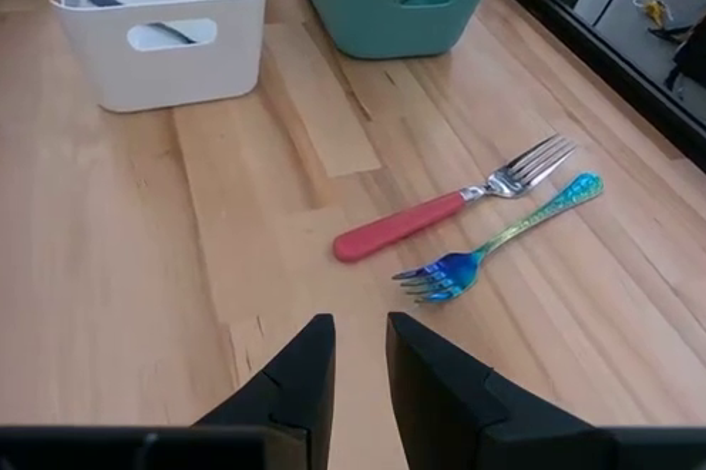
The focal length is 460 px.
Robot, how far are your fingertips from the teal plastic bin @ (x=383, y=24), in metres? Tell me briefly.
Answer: The fingertips are 0.340 metres from the teal plastic bin.
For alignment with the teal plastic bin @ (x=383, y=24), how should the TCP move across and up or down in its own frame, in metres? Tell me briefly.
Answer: Go 0.040 metres to the right and 0.097 metres up.
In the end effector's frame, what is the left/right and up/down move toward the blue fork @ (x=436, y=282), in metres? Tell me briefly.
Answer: Go 0.057 metres to the right and 0.058 metres down.
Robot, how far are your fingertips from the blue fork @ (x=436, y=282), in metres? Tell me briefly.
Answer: The fingertips are 0.172 metres from the blue fork @ (x=436, y=282).
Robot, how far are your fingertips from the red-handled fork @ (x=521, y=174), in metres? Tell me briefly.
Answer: The fingertips are 0.278 metres from the red-handled fork @ (x=521, y=174).
